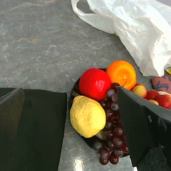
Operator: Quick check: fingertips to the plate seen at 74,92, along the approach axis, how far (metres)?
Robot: 0.134m
